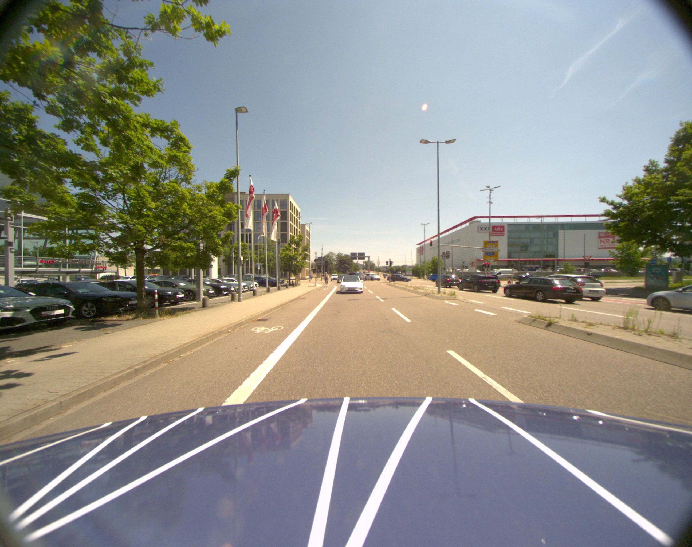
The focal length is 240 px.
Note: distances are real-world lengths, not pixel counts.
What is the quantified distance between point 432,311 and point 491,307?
10.6 ft

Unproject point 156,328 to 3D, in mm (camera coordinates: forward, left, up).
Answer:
(7257, 5699, -1559)

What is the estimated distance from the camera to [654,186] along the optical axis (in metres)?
20.8

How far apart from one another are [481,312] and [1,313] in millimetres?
14696

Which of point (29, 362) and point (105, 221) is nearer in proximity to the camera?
point (29, 362)

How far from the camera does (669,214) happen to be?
66.9 ft

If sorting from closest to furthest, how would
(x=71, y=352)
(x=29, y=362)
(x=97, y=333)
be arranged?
(x=29, y=362), (x=71, y=352), (x=97, y=333)

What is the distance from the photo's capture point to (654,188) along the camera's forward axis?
810 inches

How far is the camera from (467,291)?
21807mm

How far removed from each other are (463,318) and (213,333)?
26.4ft

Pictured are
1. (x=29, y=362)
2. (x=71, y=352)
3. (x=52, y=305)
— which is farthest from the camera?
(x=52, y=305)

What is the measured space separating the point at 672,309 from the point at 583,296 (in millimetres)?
3992

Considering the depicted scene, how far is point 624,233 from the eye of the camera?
23475mm

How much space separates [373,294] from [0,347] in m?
16.4

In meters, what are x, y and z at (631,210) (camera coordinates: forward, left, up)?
(22.23, -26.02, 6.03)

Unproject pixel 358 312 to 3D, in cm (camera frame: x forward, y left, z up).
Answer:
(1066, -49, -158)

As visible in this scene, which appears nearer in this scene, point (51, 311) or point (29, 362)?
point (29, 362)

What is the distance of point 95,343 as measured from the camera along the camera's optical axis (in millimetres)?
5719

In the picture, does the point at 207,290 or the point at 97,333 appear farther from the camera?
the point at 207,290

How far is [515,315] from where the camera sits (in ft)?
29.7

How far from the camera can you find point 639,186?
20.9 m

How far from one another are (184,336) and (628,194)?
3749cm

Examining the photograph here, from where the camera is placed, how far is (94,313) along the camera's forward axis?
899cm
